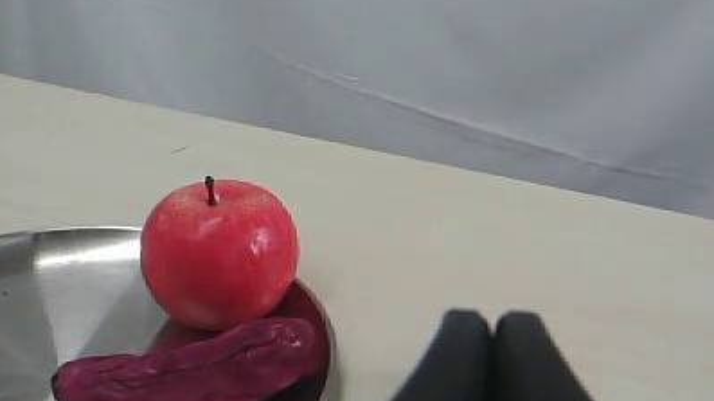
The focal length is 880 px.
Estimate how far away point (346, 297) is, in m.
0.539
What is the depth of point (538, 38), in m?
1.024
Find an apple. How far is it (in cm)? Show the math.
Pixel: (222, 252)
Opposite edges: (141, 252), (301, 252)
Apparent span = 301 - 141 = 160 px
Physical span ≈ 8.4 cm
Distance from the camera = focal length × physical span / apparent span = 880 × 8.4 / 160 = 46.2 cm
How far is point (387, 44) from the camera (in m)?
1.063
